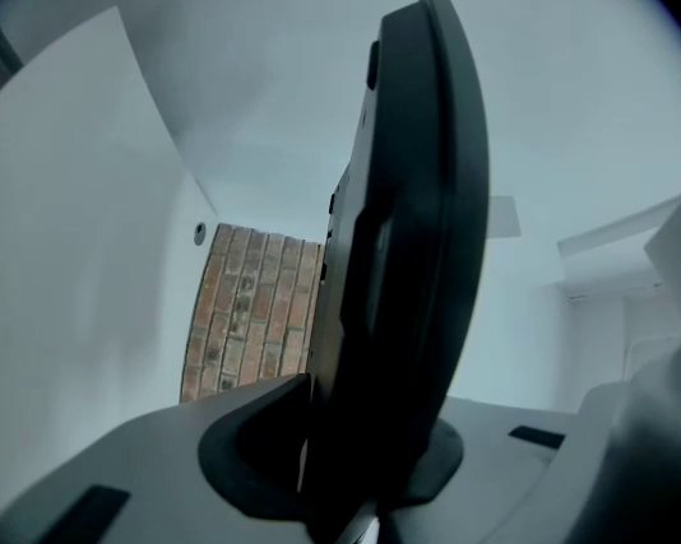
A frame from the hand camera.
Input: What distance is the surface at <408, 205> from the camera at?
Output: 4.6 cm
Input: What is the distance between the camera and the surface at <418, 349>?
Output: 4.6 cm
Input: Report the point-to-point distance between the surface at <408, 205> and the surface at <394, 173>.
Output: 0.9 cm
